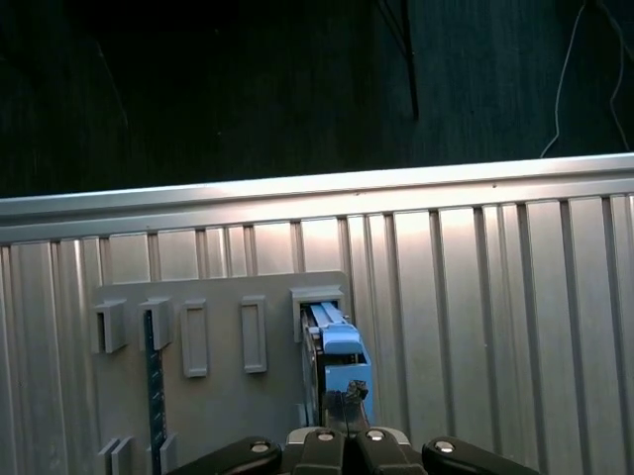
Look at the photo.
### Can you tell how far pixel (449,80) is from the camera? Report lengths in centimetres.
~117.1 centimetres.

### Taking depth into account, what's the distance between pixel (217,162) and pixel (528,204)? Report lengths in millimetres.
~934 millimetres.

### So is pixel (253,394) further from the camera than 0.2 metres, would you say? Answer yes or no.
Yes.

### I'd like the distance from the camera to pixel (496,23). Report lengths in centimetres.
~118.9 centimetres.

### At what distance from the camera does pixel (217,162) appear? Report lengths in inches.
~44.3 inches.

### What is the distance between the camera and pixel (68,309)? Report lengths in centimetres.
~31.8 centimetres.

